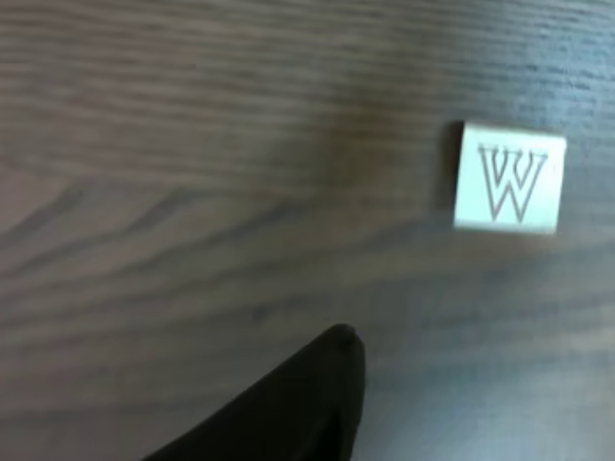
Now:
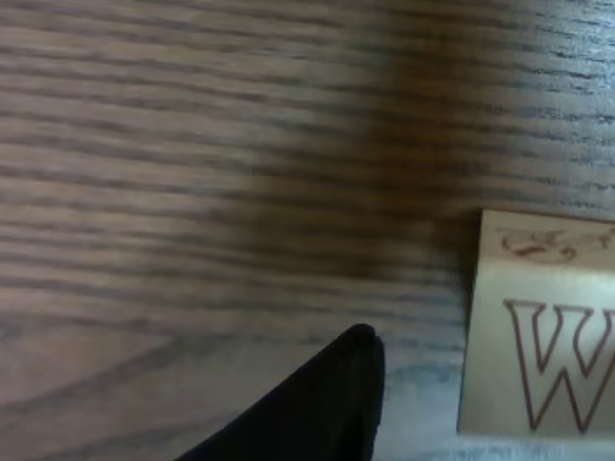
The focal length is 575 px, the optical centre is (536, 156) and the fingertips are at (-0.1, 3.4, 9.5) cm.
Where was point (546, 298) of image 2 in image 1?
[499, 145]
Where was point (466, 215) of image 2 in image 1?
[455, 124]
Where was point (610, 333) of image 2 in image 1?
[532, 164]
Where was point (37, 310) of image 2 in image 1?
[202, 186]
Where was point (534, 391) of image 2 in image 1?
[494, 195]
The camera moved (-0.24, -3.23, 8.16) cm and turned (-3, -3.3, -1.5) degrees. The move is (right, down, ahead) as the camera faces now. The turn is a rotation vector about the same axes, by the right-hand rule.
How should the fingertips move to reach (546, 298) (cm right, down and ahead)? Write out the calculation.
In image 1: (499, 145)
Lens distortion: small
With the camera's turn undone = (499, 145) rotated by (3, 3.3, 1.5) degrees = (533, 114)
Parallax in y = 114 - 298 = -184 px
Pixels from centre = 114 - 156 = -42 px
Depth = (focal length * move down - pixels from centre * move ahead) / parallax = (575 * (-3.23) - (-42) * 8.16) / (-184) = (-1857.25 - (-342.72)) / (-184) = -1514.53 / (-184) = 8.2 cm
Right of the camera = (x - centre x) * depth / focal length = (546 - 536) * 8.2 / 575 = 0.1 cm
Down from the camera = (y - centre y) * depth / focal length = (298 - 156) * 8.2 / 575 = 2.0 cm
Offset = (right, down, depth) - fingertips = (0.1, 2.0, 8.2) - (-0.1, 3.4, 9.5) = (0.2, -1.4, -1.3) cm
Would closing now pinch that exact spot? maybe
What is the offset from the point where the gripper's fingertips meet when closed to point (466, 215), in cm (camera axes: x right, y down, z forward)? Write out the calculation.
In image 1: (455, 124)
Lens distortion: small
With the camera's turn undone = (455, 124) rotated by (3, 3.3, 1.5) degrees = (490, 92)
Parallax in y = 92 - 215 = -123 px
Pixels from centre = 92 - 156 = -64 px
Depth = (focal length * move down - pixels from centre * move ahead) / parallax = (575 * (-3.23) - (-64) * 8.16) / (-123) = (-1857.25 - (-522.24)) / (-123) = -1335.01 / (-123) = 10.9 cm
Right of the camera = (x - centre x) * depth / focal length = (466 - 536) * 10.9 / 575 = -1.3 cm
Down from the camera = (y - centre y) * depth / focal length = (215 - 156) * 10.9 / 575 = 1.1 cm
Offset = (right, down, depth) - fingertips = (-1.3, 1.1, 10.9) - (-0.1, 3.4, 9.5) = (-1.2, -2.3, 1.4) cm
Would closing now pinch that exact spot? no
